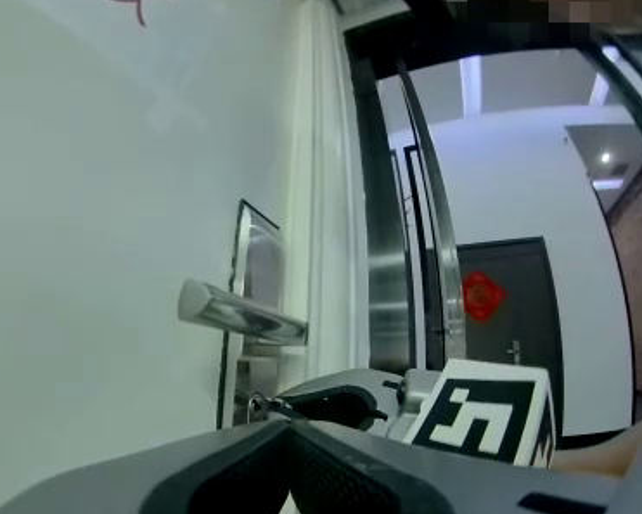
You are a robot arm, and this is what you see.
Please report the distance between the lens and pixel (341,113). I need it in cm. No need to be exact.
It's roughly 52 centimeters from the lens.
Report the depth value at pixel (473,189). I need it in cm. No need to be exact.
Somewhere near 347 centimeters.
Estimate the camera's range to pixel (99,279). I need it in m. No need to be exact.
It's about 0.12 meters away.
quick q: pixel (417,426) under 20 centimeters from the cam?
Yes.
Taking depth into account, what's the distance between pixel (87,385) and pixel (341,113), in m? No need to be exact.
About 0.58 meters apart.
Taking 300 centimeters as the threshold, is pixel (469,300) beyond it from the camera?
Yes.
